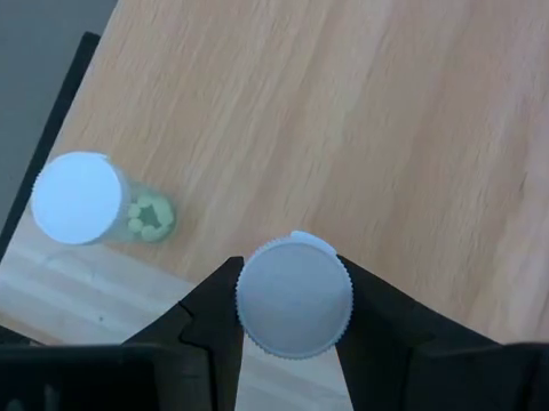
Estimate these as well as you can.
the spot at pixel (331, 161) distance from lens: 15.8 cm
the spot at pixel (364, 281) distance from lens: 8.8 cm
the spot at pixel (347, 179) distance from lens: 15.8 cm
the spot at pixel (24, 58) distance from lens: 101.0 cm
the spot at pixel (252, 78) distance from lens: 16.3 cm
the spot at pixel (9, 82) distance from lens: 100.2 cm
